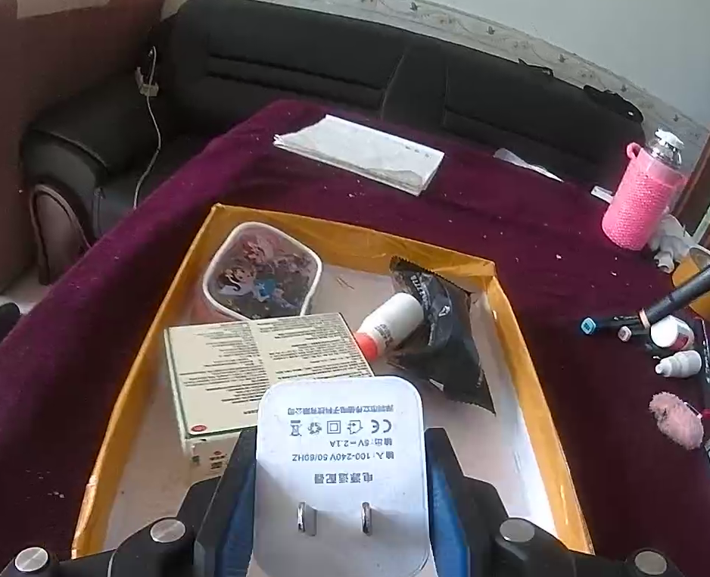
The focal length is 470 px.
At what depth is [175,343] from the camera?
213 mm

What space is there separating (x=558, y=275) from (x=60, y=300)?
460 mm

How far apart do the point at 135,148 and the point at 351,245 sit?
105.9cm

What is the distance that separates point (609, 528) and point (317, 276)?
0.846 ft

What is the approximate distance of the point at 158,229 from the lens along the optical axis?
335mm

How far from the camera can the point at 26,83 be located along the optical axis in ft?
2.96

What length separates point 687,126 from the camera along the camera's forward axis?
149.5 centimetres

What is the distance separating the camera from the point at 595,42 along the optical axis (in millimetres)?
1406

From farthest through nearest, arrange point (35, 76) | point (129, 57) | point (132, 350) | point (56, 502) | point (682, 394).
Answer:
point (129, 57)
point (35, 76)
point (682, 394)
point (132, 350)
point (56, 502)

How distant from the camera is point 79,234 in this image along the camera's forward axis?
113.2 centimetres

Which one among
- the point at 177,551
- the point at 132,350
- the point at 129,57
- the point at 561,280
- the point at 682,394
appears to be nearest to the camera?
the point at 177,551

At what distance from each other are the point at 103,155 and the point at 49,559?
1218mm

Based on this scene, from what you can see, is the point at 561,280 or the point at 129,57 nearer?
the point at 561,280

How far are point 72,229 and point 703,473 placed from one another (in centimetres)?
140.9

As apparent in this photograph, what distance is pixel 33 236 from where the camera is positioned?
117.5 centimetres

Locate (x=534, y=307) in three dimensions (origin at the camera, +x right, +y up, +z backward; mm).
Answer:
(165, -15, -406)

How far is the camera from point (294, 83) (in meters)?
1.38

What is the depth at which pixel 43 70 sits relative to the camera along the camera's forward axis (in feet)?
3.11

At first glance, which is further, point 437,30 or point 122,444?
point 437,30

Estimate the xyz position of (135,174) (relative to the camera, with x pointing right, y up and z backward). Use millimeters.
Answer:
(-583, 315, -1124)

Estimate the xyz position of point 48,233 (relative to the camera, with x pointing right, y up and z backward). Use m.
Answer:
(-0.888, 0.178, -1.137)

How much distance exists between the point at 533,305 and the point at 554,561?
14.44 inches

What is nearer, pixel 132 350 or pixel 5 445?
pixel 5 445
